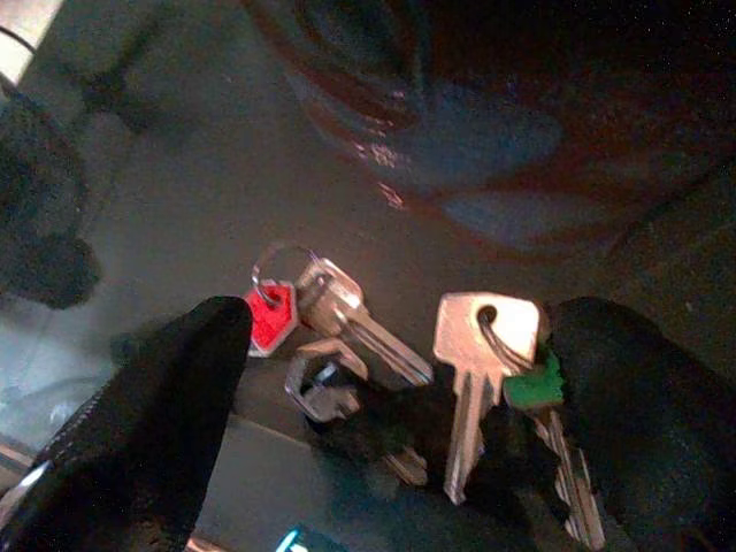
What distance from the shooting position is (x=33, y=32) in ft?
0.765

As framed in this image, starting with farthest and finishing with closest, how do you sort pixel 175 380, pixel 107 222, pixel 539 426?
pixel 107 222, pixel 539 426, pixel 175 380

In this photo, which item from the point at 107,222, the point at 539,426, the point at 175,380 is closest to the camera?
the point at 175,380

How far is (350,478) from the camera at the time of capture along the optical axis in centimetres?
13.1

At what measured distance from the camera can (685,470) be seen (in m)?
0.062

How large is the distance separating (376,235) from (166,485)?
10.2 cm

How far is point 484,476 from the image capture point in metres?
0.124

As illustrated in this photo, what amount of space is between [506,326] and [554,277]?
24 mm

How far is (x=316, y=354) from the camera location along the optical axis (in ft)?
0.444

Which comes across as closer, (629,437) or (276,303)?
(629,437)

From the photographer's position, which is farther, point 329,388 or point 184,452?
point 329,388

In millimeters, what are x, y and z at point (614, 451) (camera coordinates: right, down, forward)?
(42, 30, 78)

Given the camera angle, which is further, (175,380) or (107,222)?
(107,222)

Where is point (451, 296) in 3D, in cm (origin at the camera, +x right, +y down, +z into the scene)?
(2.4, 0.7, 13.3)

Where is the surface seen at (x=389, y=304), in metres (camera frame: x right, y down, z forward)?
(0.007, 0.010, 0.143)

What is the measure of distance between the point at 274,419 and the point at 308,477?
0.064ft

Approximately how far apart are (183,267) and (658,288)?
154 mm

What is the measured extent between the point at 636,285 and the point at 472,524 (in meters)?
0.079

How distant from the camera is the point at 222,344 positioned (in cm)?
8.5

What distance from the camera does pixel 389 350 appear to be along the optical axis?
0.133 meters

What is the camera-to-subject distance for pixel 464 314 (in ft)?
0.420

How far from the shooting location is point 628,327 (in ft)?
0.271
